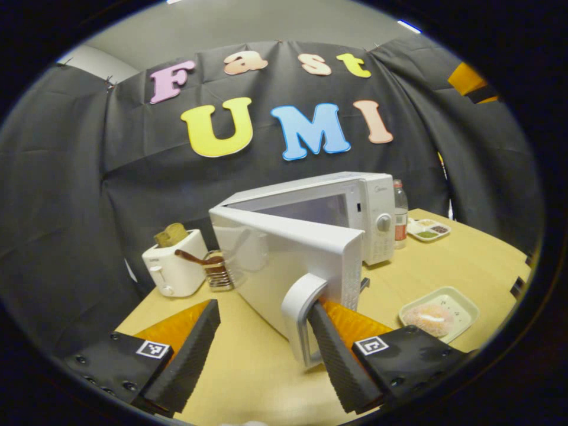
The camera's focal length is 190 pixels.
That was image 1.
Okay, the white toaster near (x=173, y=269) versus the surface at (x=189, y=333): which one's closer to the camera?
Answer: the surface at (x=189, y=333)
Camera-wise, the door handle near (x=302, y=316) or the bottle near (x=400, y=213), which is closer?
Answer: It looks like the door handle is nearer.
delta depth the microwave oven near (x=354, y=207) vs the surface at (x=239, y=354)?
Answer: 193 millimetres more distance.
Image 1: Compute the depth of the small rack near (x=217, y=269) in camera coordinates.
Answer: About 486 millimetres from the camera.
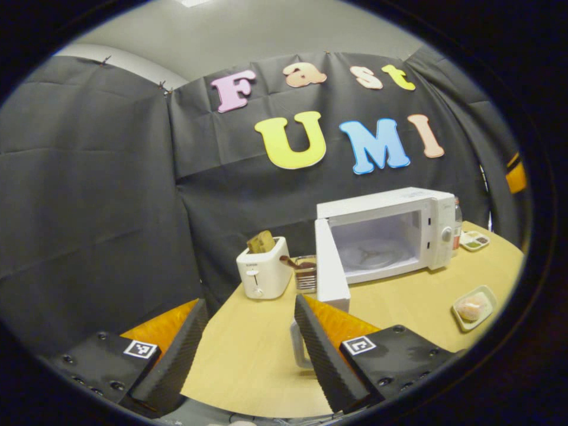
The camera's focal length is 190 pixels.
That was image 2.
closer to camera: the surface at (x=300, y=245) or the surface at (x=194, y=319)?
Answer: The surface at (x=194, y=319) is in front.
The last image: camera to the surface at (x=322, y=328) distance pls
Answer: Its depth is about 95 millimetres.
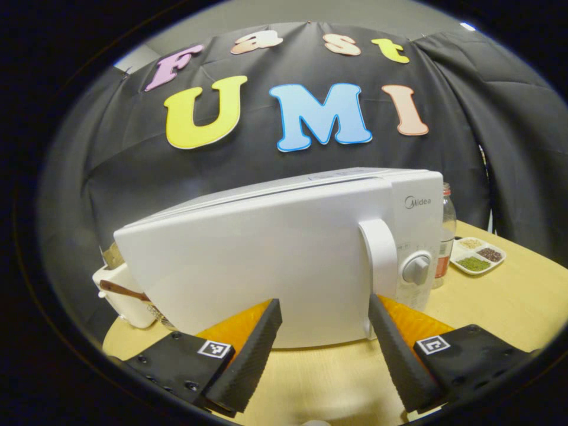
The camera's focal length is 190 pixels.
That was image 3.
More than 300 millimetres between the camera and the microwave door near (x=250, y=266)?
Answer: nope
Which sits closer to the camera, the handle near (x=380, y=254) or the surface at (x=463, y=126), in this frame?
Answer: Looks like the handle near (x=380, y=254).
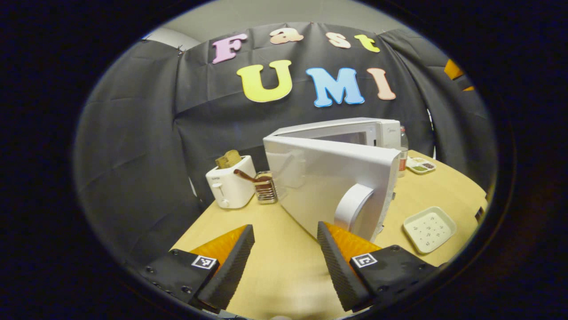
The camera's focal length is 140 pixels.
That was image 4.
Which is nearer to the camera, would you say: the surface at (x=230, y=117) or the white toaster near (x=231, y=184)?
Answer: The white toaster near (x=231, y=184), it seems.
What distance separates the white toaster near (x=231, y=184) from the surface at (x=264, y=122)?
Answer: It's about 481 millimetres.
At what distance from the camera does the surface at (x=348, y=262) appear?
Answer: Roughly 67 millimetres from the viewpoint.
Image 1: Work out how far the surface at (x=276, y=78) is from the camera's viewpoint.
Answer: Looks like 781 millimetres.
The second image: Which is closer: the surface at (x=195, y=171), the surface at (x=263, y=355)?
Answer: The surface at (x=263, y=355) is closer to the camera.
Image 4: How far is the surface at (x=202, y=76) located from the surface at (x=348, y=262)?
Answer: roughly 1146 millimetres
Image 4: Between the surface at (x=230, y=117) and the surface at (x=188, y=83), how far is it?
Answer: 479 millimetres or so.
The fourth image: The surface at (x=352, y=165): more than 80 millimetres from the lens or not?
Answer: yep
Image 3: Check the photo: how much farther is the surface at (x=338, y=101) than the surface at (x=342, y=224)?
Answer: Around 426 millimetres, I think.
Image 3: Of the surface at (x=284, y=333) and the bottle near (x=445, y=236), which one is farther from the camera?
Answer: the bottle near (x=445, y=236)
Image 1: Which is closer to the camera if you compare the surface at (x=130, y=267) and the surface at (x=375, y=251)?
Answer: The surface at (x=375, y=251) is nearer.
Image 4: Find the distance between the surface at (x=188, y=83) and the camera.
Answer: Estimated at 682 millimetres.
